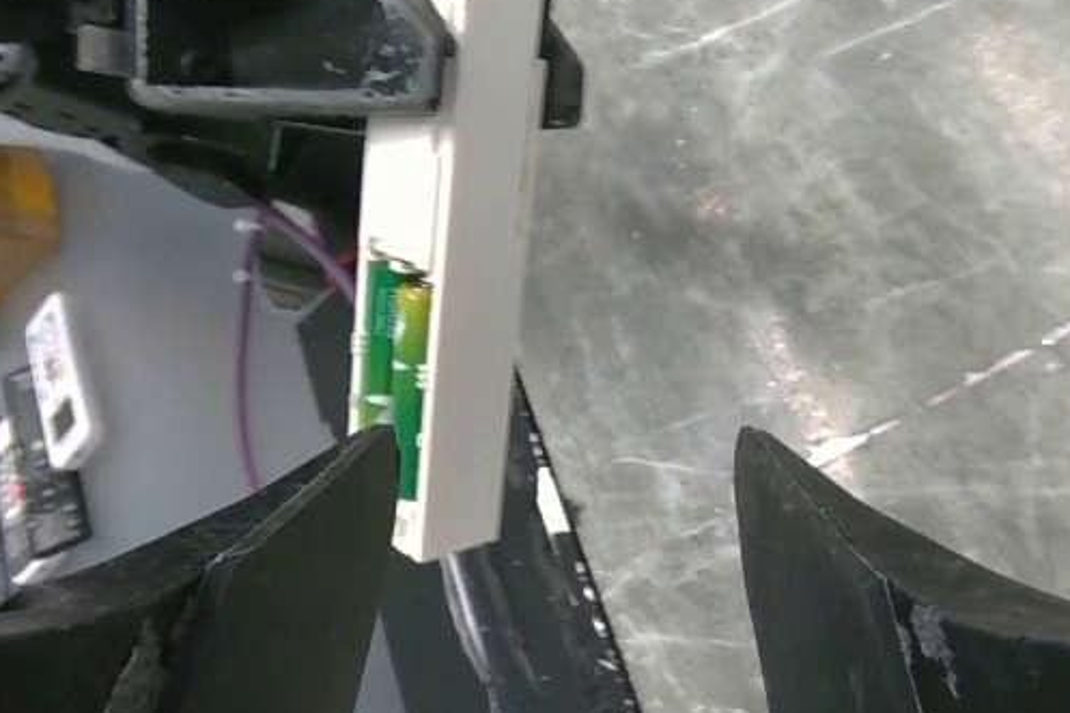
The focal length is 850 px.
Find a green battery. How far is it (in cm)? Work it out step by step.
Pixel: (412, 298)
Edges: (403, 498), (413, 283)
Size in pixels = √((413 - 403)² + (498 - 283)²) = 215 px
Physical size ≈ 4.3 cm
Distance = focal length · physical size / size in pixels = 850 · 4.3 / 215 = 17.0 cm
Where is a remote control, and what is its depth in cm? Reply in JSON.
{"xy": [57, 369], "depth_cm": 59.5}
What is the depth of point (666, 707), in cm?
32.9
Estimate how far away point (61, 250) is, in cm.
66.8
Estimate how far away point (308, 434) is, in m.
0.465
